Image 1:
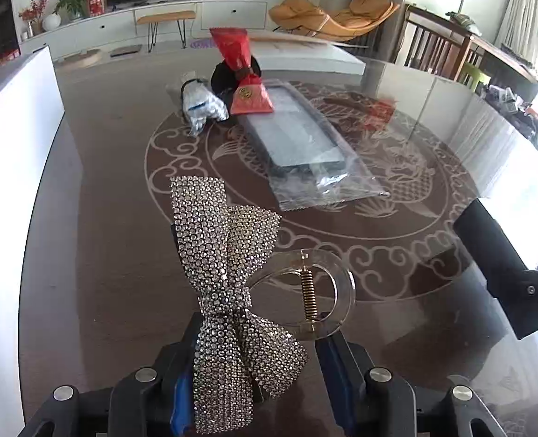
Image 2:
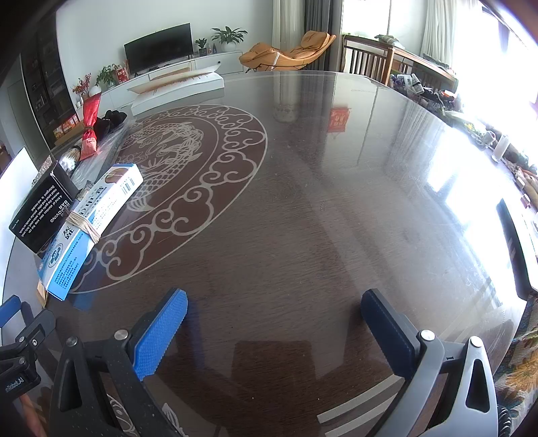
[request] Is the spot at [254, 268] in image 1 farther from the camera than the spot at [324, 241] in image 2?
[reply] No
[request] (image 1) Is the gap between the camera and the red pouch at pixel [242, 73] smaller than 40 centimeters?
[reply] Yes
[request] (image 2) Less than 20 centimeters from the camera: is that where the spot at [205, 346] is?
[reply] Yes
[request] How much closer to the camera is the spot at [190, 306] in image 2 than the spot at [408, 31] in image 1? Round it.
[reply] 177 centimeters
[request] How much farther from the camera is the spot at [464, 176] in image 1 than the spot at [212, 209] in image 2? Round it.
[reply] 15 centimeters
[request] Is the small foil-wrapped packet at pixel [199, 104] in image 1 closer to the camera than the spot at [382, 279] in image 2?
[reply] No
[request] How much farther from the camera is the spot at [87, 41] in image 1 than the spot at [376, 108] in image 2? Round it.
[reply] 160 centimeters
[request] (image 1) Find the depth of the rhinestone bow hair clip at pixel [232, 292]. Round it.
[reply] 9 centimeters
